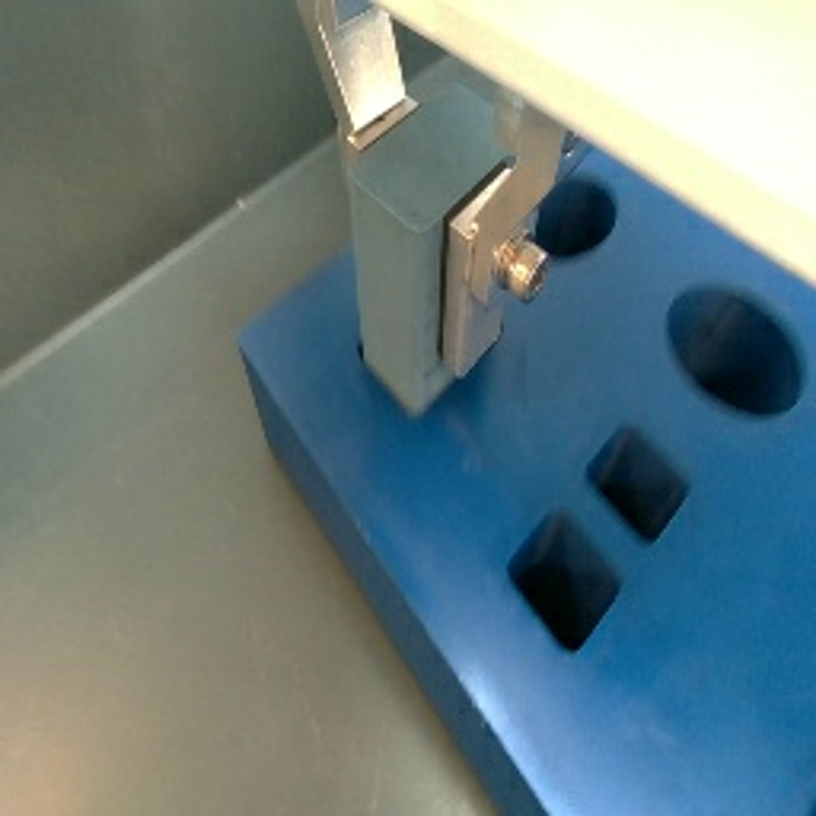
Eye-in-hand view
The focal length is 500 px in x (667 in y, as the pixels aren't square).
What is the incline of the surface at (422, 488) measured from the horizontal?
4°
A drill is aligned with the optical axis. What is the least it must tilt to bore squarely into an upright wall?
55°
